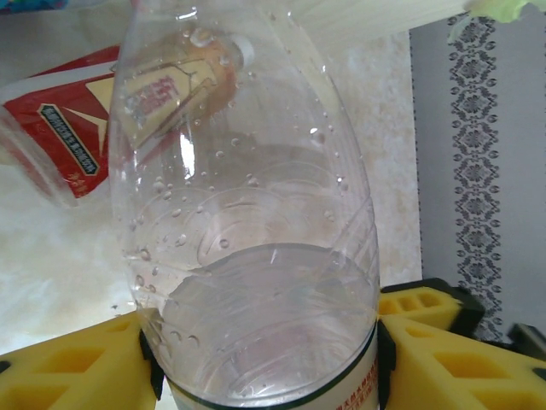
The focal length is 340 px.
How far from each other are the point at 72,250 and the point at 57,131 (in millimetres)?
95

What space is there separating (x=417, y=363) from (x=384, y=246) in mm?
465

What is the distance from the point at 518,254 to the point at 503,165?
15.1cm

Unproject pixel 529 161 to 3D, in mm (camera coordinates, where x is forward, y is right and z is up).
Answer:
(530, 419, 73)

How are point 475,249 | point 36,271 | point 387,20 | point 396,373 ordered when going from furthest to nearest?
point 475,249 > point 387,20 > point 36,271 > point 396,373

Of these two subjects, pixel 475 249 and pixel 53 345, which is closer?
pixel 53 345

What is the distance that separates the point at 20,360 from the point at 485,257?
688mm

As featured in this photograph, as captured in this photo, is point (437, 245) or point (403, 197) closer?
point (403, 197)

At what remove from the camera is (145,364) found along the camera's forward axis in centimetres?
7.7

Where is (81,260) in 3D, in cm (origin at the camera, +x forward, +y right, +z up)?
(22.3, -12.5, -3.6)

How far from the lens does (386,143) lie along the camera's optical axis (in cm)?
50.9

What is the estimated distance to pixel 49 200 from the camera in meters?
0.21

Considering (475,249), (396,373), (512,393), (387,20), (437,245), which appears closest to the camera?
(512,393)

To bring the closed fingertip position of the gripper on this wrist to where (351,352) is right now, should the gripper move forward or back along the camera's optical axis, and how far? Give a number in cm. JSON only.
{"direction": "back", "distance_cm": 1.8}

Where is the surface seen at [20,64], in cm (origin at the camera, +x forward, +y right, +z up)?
(20.0, -14.8, 8.6)

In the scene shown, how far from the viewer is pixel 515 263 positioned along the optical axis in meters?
0.56

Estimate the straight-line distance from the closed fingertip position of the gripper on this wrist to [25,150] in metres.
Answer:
0.14

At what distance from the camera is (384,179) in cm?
50.6

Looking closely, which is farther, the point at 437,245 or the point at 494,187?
the point at 437,245

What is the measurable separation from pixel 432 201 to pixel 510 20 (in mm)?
482

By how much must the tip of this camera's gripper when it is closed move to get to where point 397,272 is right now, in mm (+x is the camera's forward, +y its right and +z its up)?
(443, 208, -70)

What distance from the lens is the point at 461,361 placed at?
2.77 inches

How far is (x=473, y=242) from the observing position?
603 millimetres

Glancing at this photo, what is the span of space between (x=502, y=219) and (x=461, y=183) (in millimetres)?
90

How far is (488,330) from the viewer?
604 mm

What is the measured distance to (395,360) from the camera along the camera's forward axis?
0.256ft

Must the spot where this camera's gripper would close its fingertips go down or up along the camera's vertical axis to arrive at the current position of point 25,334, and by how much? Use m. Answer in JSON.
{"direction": "down", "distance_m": 0.043}
